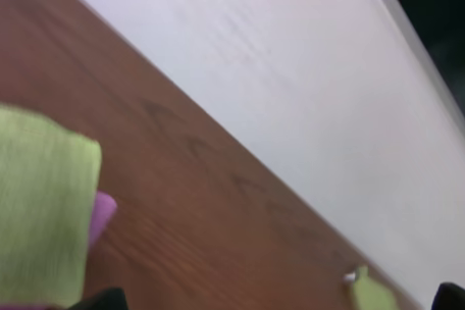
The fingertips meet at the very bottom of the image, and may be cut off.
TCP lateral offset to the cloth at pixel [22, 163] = left by 18.0 cm
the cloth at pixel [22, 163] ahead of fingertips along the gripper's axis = 14.7 cm
